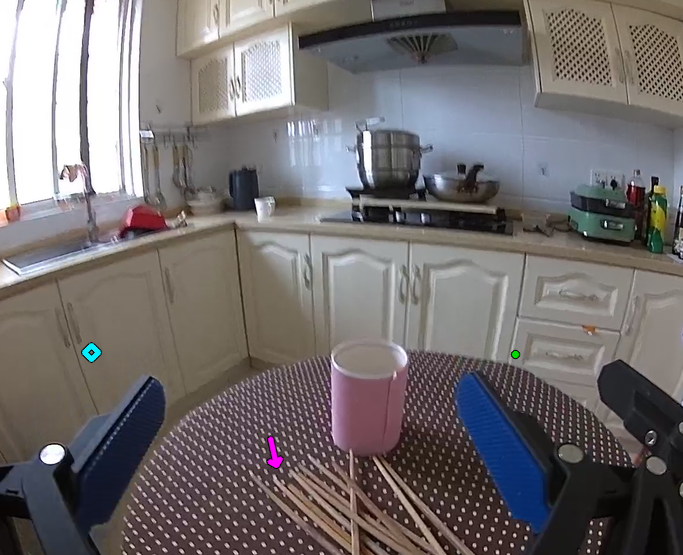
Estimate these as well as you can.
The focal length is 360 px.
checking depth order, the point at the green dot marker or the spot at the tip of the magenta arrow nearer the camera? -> the spot at the tip of the magenta arrow
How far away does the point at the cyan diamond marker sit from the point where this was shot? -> 1.141m
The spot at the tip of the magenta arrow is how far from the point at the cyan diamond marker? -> 1.197m
